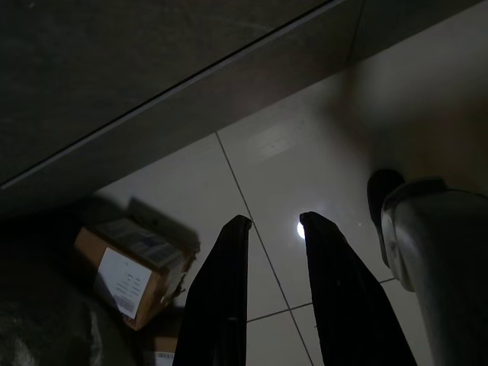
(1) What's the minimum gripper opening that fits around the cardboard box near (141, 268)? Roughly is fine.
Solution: The cardboard box near (141, 268): about 16cm.
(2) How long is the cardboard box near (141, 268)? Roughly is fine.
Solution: About 23cm, I think.
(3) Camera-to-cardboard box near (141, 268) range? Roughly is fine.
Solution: That's 57cm.
